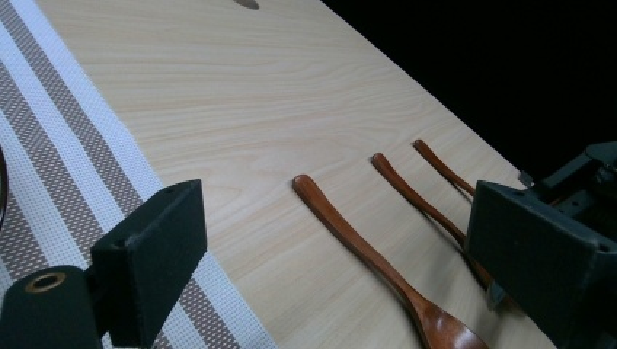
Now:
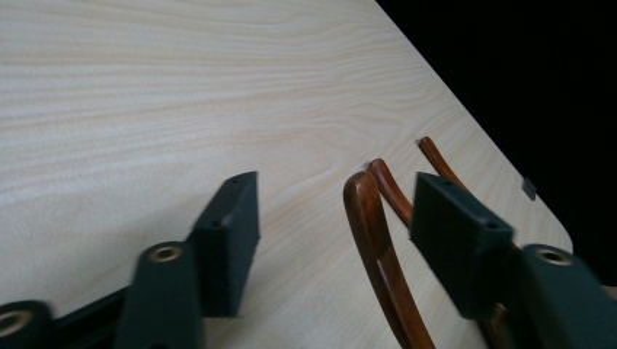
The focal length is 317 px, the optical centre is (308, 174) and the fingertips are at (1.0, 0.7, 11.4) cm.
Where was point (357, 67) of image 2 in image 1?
[359, 95]
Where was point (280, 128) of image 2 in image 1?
[307, 136]
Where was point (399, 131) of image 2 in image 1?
[396, 136]
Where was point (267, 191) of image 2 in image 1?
[303, 171]
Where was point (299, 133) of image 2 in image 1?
[320, 138]
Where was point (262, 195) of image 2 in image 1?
[300, 173]
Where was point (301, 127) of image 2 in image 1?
[321, 135]
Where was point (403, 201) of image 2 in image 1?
[400, 179]
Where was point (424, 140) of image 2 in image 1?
[417, 142]
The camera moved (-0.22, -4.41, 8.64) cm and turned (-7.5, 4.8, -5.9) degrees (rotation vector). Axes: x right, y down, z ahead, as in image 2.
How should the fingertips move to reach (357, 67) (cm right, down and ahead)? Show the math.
Same point in image 1: (359, 95)
Lens distortion: small
Without the rotation = (359, 95) rotated by (7.5, -4.8, 5.9) degrees = (344, 55)
Shift in x = 344 - 357 = -13 px
Pixels from centre = 344 - 308 = 36 px
Depth = (focal length · move right - pixels from centre · move ahead) / shift = (317 · (-0.22) - 36 · 8.64) / (-13) = (-69.74 - 311.04) / (-13) = -380.78 / (-13) = 29.3 cm
Right of the camera = (x - centre x) · depth / focal length = (357 - 308) · 29.3 / 317 = 4.5 cm
Down from the camera = (y - centre y) · depth / focal length = (67 - 174) · 29.3 / 317 = -9.9 cm
Offset = (right, down, depth) - fingertips = (4.5, -9.9, 29.3) - (1.0, 0.7, 11.4) = (3.5, -10.6, 17.9) cm
If I closed now, would that point be between the fingertips? no
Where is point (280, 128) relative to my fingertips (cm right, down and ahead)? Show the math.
Same point in image 1: (307, 136)
Lens distortion: small
Without the rotation = (307, 136) rotated by (7.5, -4.8, 5.9) degrees = (286, 92)
Shift in y = 92 - 128 = -36 px
Pixels from centre = 92 - 174 = -82 px
Depth = (focal length · move down - pixels from centre · move ahead) / shift = (317 · (-4.41) - (-82) · 8.64) / (-36) = (-1397.97 - (-708.48)) / (-36) = -689.49 / (-36) = 19.2 cm
Right of the camera = (x - centre x) · depth / focal length = (280 - 308) · 19.2 / 317 = -1.7 cm
Down from the camera = (y - centre y) · depth / focal length = (128 - 174) · 19.2 / 317 = -2.8 cm
Offset = (right, down, depth) - fingertips = (-1.7, -2.8, 19.2) - (1.0, 0.7, 11.4) = (-2.7, -3.5, 7.8) cm
If I closed now, would that point be between the fingertips? no
